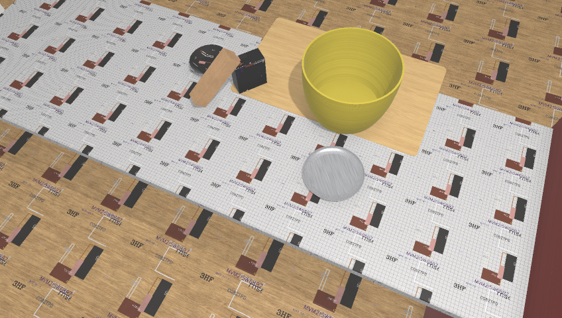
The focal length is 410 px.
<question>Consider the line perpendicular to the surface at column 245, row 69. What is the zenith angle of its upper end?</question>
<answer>89°.</answer>
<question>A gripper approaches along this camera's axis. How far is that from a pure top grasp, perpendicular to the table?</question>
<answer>30°.</answer>
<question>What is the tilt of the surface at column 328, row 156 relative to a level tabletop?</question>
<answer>2°.</answer>
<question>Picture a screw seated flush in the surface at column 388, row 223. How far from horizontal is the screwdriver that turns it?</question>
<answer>90°.</answer>
